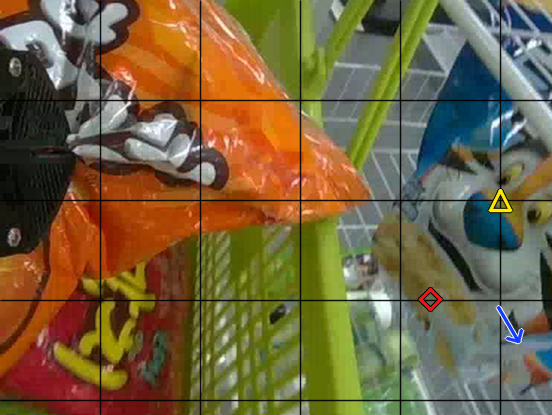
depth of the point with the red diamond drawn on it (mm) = 511
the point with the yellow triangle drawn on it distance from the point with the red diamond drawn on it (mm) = 108
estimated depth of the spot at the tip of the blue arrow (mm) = 453
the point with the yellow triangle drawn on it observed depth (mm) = 458
